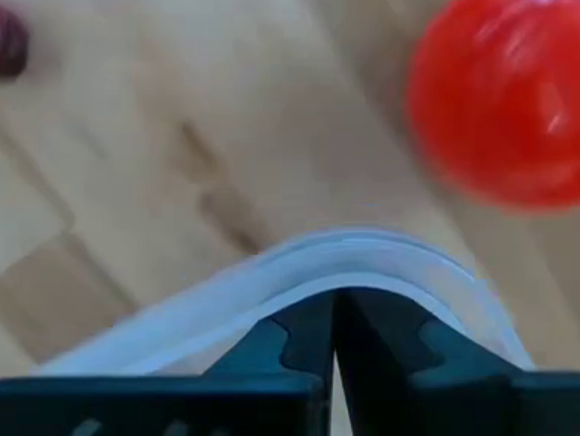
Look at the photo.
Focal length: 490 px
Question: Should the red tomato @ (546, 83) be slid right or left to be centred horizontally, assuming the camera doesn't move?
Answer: left

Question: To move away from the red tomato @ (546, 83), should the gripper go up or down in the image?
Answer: down

